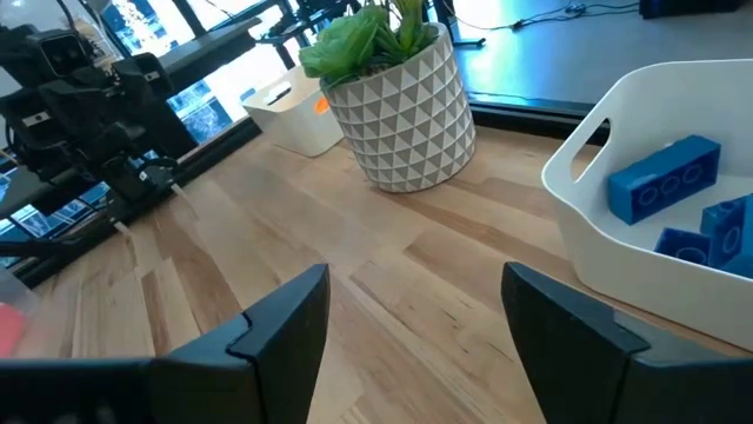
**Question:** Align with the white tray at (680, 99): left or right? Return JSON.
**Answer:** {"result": "right"}

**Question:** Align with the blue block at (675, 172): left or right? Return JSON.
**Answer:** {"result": "right"}

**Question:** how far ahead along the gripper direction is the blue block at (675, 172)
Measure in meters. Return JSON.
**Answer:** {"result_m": 0.140}

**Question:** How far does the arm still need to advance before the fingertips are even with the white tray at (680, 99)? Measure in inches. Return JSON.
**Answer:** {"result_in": 6.4}

